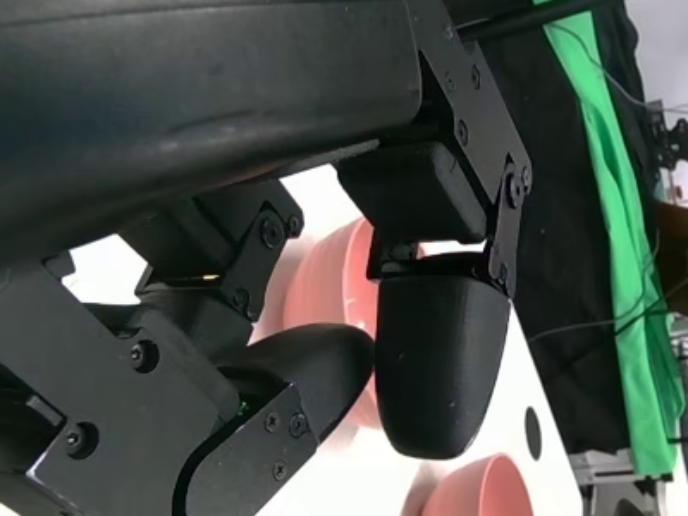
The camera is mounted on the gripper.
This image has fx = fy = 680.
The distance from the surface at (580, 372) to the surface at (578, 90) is 17.4 inches.
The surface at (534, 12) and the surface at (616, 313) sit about 17.6 inches from each other.
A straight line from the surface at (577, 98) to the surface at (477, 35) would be 6.0 inches long.
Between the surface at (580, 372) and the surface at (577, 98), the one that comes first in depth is the surface at (577, 98).
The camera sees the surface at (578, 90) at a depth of 33.8 inches.
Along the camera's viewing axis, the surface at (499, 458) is 17.6 inches out.
